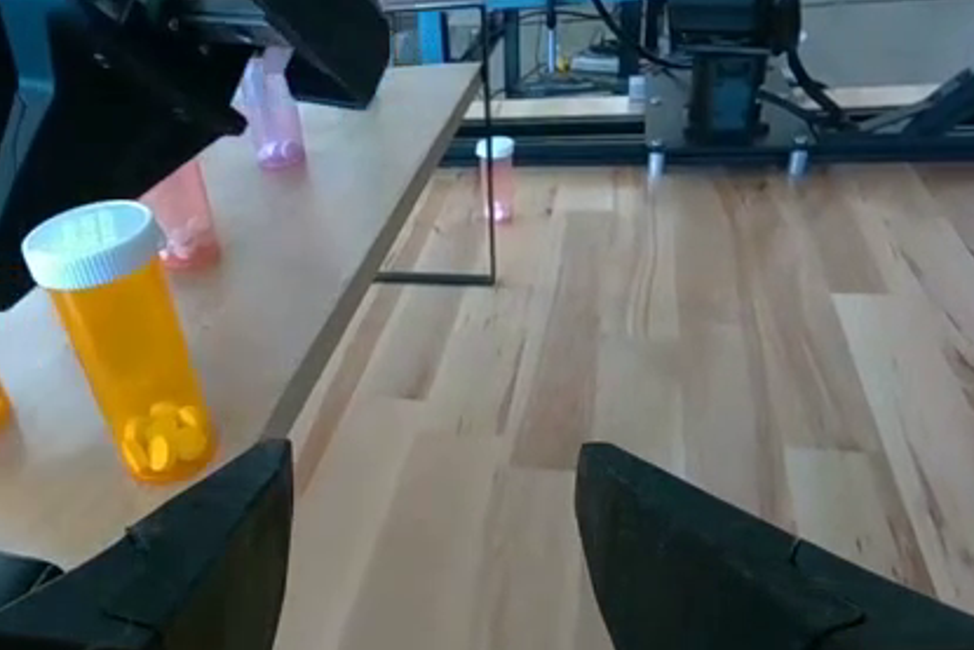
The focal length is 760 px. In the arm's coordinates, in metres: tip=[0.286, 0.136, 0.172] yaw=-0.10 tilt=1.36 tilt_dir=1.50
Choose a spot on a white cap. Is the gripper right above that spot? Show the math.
White cap: at (97, 242)
Going straight down, the gripper lands: below the image
Gap right in the image ≈ -0.066 m
Gap up in the image ≈ 0.061 m
Image right, in the arm's axes = (cos(yaw), sin(yaw)) = (cos(-0.10), sin(-0.10)) = (0.995, -0.100)
Image up, in the arm's axes = (-sin(yaw), cos(yaw)) = (0.100, 0.995)
Move = gap right * image right + gap up * image up = -0.066 * (0.995, -0.100) + 0.061 * (0.100, 0.995) = (-0.060, 0.067) m
Target = tip + move = (0.286, 0.136) + (-0.060, 0.067) = (0.226, 0.203) m
Distance to move = sqrt((-0.060)^2 + 0.067^2) = 0.090 m
Lined up (within 0.02 m)? 0.090 >= 0.02, so no
